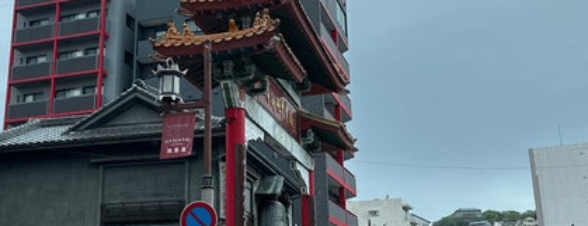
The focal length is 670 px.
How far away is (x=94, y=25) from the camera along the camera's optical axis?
61.5 metres

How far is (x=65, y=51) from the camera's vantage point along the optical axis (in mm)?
63055

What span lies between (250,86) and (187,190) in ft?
17.8

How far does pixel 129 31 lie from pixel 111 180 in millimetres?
44429

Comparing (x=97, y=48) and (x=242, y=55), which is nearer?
(x=242, y=55)

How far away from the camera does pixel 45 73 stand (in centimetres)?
6133

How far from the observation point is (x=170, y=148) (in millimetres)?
14947

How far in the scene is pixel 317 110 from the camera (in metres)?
45.3

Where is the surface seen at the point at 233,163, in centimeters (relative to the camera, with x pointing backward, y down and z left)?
(-1651, 125, 150)

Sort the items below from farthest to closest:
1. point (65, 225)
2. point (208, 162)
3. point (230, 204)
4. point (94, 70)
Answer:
1. point (94, 70)
2. point (65, 225)
3. point (230, 204)
4. point (208, 162)

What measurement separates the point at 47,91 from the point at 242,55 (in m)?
49.6

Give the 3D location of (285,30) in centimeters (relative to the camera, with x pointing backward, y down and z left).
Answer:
(-1994, -245, 26)

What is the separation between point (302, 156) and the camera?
22.6m

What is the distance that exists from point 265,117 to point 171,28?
3.71 m

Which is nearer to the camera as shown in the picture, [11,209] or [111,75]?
[11,209]

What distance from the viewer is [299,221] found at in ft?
123

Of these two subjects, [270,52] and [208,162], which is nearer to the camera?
[208,162]

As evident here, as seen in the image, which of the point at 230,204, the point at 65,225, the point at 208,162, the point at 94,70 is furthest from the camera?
the point at 94,70

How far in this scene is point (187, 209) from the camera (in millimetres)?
12630

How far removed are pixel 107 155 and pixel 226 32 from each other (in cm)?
754

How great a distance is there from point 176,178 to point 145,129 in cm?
216

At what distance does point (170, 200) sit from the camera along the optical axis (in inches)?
852

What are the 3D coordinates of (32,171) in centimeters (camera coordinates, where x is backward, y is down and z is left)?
(-2295, 208, 922)
